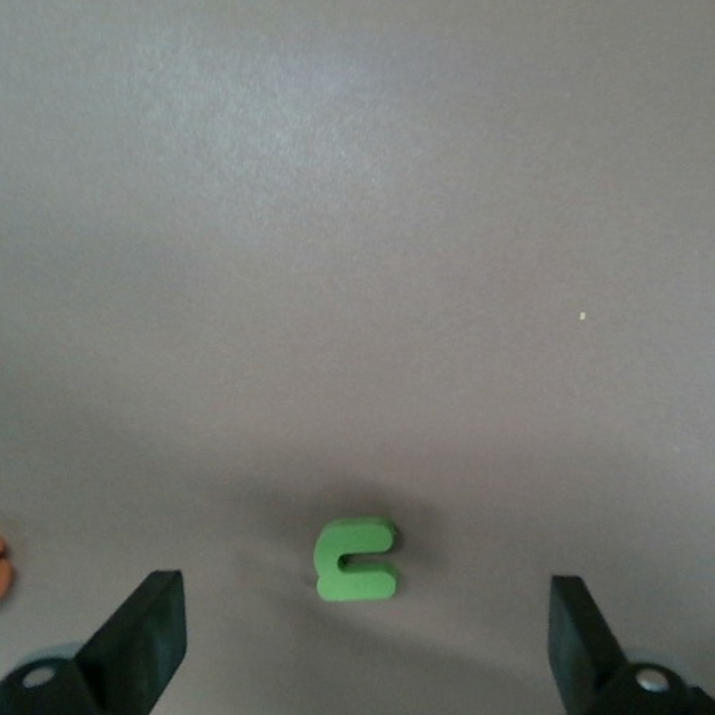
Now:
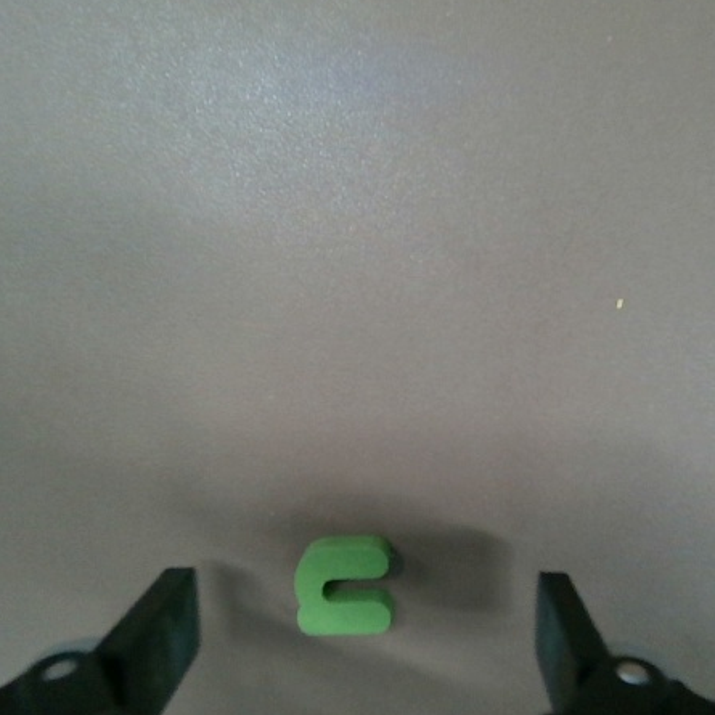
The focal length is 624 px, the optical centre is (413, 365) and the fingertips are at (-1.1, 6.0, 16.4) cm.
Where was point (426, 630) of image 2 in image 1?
[426, 595]
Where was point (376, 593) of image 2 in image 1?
[383, 565]
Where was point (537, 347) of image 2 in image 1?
[513, 355]
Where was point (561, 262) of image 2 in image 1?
[533, 283]
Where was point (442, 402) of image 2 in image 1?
[435, 403]
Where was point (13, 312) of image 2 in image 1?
[70, 335]
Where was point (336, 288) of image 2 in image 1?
[343, 309]
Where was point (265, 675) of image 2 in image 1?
[293, 633]
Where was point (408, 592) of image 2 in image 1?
[410, 563]
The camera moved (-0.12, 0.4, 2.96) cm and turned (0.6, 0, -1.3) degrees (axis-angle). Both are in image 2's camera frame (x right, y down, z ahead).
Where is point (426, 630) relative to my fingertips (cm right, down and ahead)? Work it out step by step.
Match in image 1: (426, 595)
Lens distortion: small
Corrected for the turn = (426, 595) rotated by (-0.6, 0, 1.3) degrees = (421, 603)
Disparity in y = 603 - 630 = -27 px
Pixels from centre = 603 - 365 = 238 px
Depth = (focal length × move down - pixels from centre × move ahead) / disparity = (624 × 0.4 - 238 × 2.96) / (-27) = (249.6 - 704.48) / (-27) = -454.88 / (-27) = 16.8 cm
Right of the camera = (x - centre x) × depth / focal length = (426 - 413) × 16.8 / 624 = 0.4 cm
Down from the camera = (y - centre y) × depth / focal length = (630 - 365) × 16.8 / 624 = 7.1 cm
Offset = (right, down, depth) - fingertips = (0.4, 7.1, 16.8) - (-1.1, 6.0, 16.4) = (1.5, 1.1, 0.4) cm
If I closed now, would that point be between the fingertips? maybe
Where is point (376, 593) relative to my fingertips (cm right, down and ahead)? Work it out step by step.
Match in image 1: (383, 565)
Lens distortion: small
Corrected for the turn = (383, 565) rotated by (-0.6, 0, 1.3) degrees = (378, 571)
Disparity in y = 571 - 593 = -22 px
Pixels from centre = 571 - 365 = 206 px
Depth = (focal length × move down - pixels from centre × move ahead) / disparity = (624 × 0.4 - 206 × 2.96) / (-22) = (249.6 - 609.76) / (-22) = -360.16 / (-22) = 16.4 cm
Right of the camera = (x - centre x) × depth / focal length = (376 - 413) × 16.4 / 624 = -1.0 cm
Down from the camera = (y - centre y) × depth / focal length = (593 - 365) × 16.4 / 624 = 6.0 cm
Offset = (right, down, depth) - fingertips = (-1.0, 6.0, 16.4) - (-1.1, 6.0, 16.4) = (0.1, 0.0, 0.0) cm
If I closed now, would that point be between the fingertips? yes
